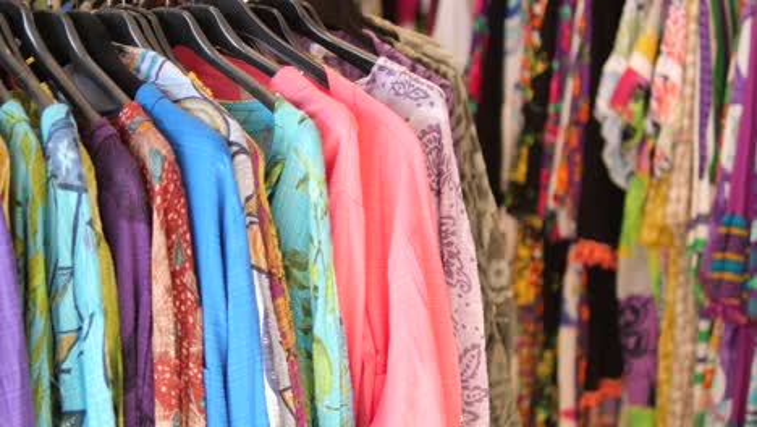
lens-to-black plastic hanger seen at column 207, row 50 distance (cm) = 191
z offset the spot at pixel column 371, row 277 from the spot at pixel column 96, row 248 (cm) = 24
lens-to-spot at pixel column 270, row 290 distance (cm) = 170
